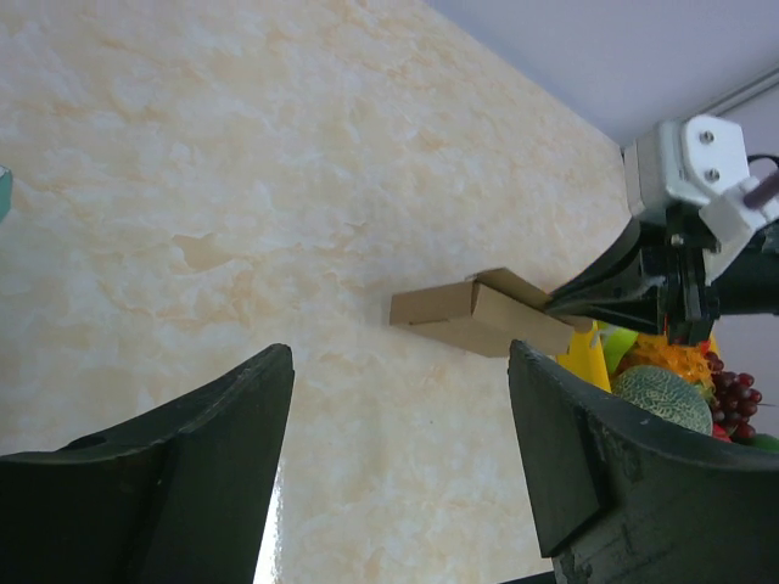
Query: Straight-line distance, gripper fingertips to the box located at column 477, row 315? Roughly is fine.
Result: 18 cm
